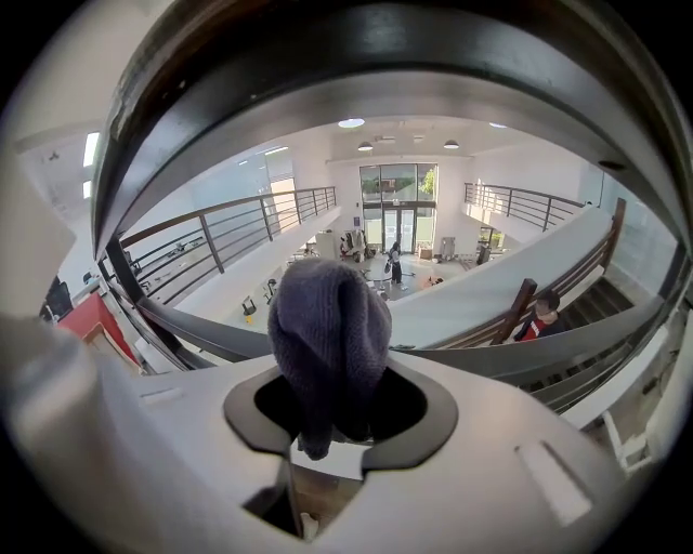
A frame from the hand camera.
Question: What's the depth to pixel column 336, row 193?
A. 23 ft B. 2 ft C. 5 ft D. 11 ft
Answer: A.

Question: Determine the distance from pixel column 361, row 145 to pixel column 407, row 284.
A. 34 ft B. 8 ft C. 17 ft
Answer: C.

Question: Find the distance between pixel column 361, row 145 and the camera.
A. 11 ft B. 15 ft
Answer: B.

Question: Which of pixel column 407, row 284 or pixel column 331, row 197 is the shorter distance from the camera?
A. pixel column 407, row 284 B. pixel column 331, row 197
Answer: A.

Question: Depth of pixel column 275, row 255 from the viewer?
A. 5 ft B. 9 ft
Answer: B.

Question: Depth check: which is nearer the camera, pixel column 293, row 247 or pixel column 253, row 325?
A. pixel column 293, row 247 B. pixel column 253, row 325
Answer: A.

Question: What's the spatial distance between pixel column 253, row 325 and pixel column 275, row 255?
A. 11 ft B. 20 ft C. 6 ft
Answer: A.

